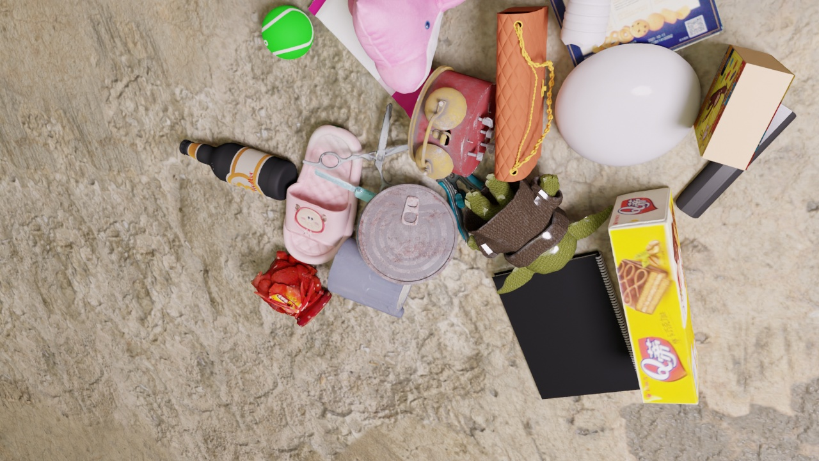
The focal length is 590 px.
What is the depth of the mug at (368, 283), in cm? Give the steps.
Edge pixels: (333, 261), (408, 292)
True size ≈ 11.9 cm
Size in the image = √((408 − 333)² + (292 − 261)²) = 81 px
Depth = focal length × true size ÷ size in the image = 590 × 11.9 ÷ 81 = 86.7 cm
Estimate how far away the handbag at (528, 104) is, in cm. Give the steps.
Edge pixels: (524, 6), (522, 179)
True size ≈ 19.1 cm
Size in the image = √((524 − 522)² + (179 − 6)²) = 173 px
Depth = focal length × true size ÷ size in the image = 590 × 19.1 ÷ 173 = 65.1 cm
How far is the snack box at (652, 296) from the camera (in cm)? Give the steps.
Edge pixels: (635, 191), (671, 403)
True size ≈ 25.2 cm
Size in the image = √((671 − 635)² + (403 − 191)²) = 215 px
Depth = focal length × true size ÷ size in the image = 590 × 25.2 ÷ 215 = 69.2 cm
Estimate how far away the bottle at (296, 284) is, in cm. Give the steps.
Edge pixels: (271, 264), (322, 309)
True size ≈ 10.4 cm
Size in the image = √((322 − 271)² + (309 − 264)²) = 68 px
Depth = focal length × true size ÷ size in the image = 590 × 10.4 ÷ 68 = 90.2 cm
